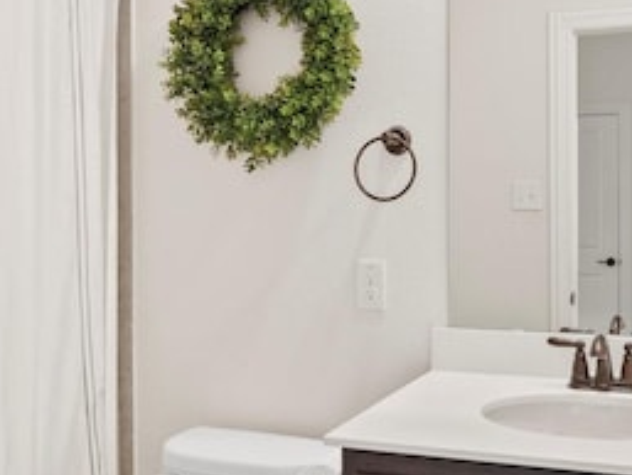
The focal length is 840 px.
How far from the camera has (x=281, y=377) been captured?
221 cm

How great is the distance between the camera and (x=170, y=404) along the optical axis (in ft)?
7.82

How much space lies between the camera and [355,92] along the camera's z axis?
208 centimetres

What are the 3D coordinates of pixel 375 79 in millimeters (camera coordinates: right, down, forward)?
(152, -388, 2063)

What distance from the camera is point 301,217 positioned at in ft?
7.12

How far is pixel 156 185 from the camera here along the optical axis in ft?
7.81

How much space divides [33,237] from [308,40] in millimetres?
796

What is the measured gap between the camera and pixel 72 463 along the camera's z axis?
2183mm

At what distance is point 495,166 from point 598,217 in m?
0.27

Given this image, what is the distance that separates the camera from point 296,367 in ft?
7.18

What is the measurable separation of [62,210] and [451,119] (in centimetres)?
97

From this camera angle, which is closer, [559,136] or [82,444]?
[559,136]

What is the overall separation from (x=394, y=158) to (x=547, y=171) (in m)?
0.38

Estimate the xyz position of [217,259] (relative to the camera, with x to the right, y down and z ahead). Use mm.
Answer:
(-249, 58, 2295)

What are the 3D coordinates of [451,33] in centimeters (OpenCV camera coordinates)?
(33, -49, 196)

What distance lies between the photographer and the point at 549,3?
1861mm

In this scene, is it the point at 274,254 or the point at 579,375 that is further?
the point at 274,254

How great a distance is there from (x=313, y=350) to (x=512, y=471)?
0.90 m

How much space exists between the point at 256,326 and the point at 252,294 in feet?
0.28

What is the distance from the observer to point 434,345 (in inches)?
78.1

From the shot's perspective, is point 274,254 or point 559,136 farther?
point 274,254
